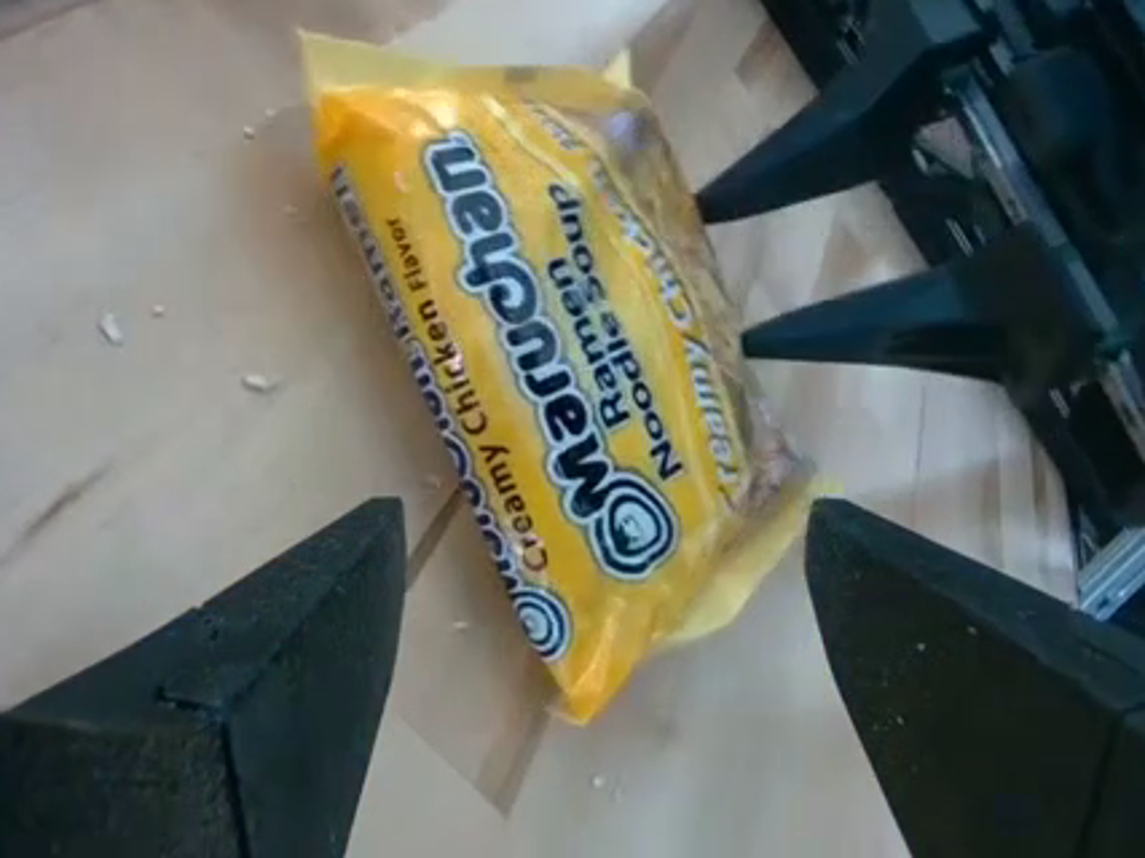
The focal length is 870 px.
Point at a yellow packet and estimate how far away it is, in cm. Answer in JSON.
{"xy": [502, 170], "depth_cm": 18.6}
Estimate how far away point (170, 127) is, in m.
0.17
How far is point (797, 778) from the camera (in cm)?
24.0
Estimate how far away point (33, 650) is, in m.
0.12
